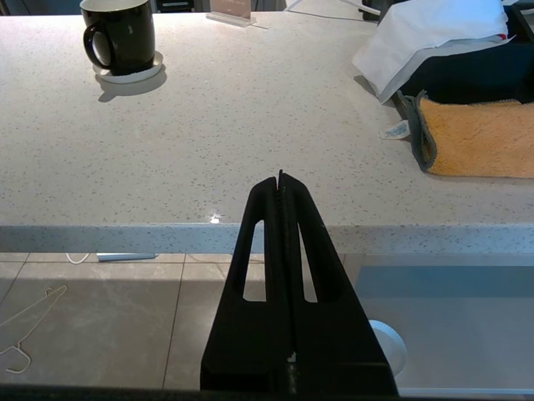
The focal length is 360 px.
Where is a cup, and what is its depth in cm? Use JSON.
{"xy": [119, 36], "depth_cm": 44.4}
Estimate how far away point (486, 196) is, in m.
0.300
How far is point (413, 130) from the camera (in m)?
0.346
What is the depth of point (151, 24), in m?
0.466
